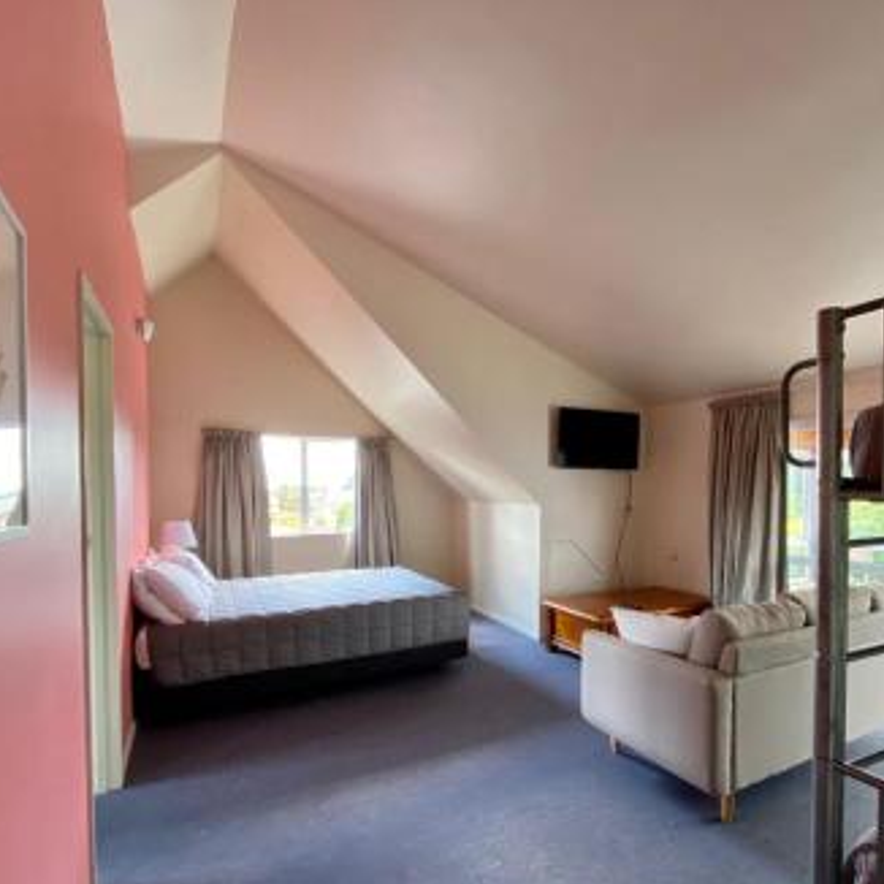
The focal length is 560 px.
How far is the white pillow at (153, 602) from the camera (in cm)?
313.9
